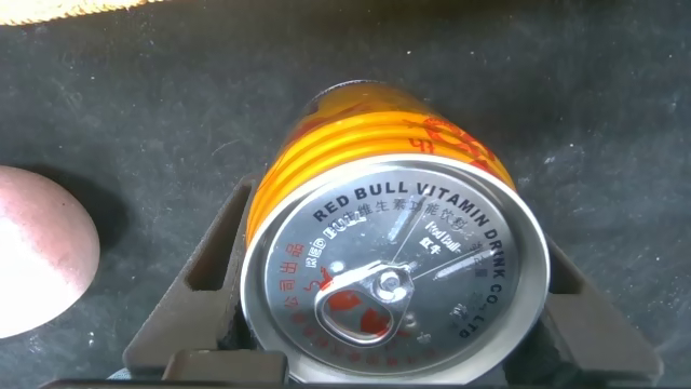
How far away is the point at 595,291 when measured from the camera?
81mm

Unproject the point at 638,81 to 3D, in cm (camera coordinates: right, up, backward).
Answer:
(11.8, 4.6, -13.8)

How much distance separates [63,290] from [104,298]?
0.045m

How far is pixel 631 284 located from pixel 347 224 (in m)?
0.192

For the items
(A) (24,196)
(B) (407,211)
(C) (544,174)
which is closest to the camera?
(B) (407,211)

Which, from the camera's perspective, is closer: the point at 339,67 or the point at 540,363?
the point at 540,363

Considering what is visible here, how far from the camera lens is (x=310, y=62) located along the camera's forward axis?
13.1cm

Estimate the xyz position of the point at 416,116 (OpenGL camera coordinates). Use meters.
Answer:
(0.017, 0.019, -0.080)

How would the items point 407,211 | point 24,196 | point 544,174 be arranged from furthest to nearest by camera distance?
point 544,174 > point 24,196 > point 407,211

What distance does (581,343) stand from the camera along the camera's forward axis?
0.231 feet

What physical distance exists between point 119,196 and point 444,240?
0.462 feet

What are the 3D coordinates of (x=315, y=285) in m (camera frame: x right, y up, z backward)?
(-0.006, -0.019, -0.078)

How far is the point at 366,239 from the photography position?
7.4cm

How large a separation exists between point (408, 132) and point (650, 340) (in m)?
0.231

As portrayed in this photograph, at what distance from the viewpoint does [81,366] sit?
0.192 meters

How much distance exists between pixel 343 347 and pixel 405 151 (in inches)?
1.91

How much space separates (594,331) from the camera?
7.2cm

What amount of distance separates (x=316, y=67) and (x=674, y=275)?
0.210 m

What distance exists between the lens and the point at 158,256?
16.4 centimetres

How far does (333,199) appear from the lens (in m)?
0.070

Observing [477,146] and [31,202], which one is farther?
[31,202]

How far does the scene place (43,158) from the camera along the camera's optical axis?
142 mm
